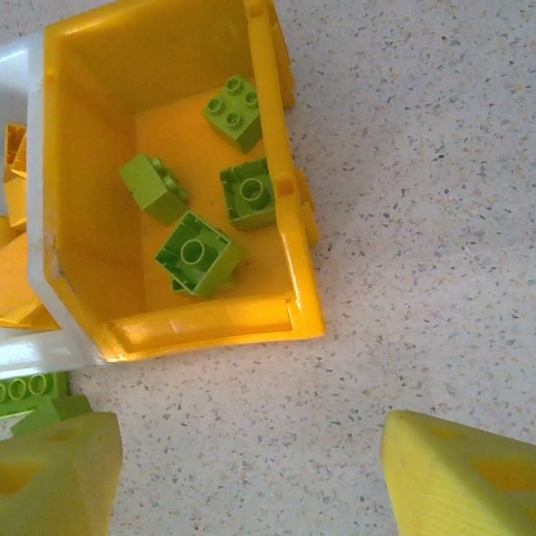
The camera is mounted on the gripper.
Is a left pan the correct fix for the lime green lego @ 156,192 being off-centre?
Yes.
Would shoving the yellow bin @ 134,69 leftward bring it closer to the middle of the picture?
No.
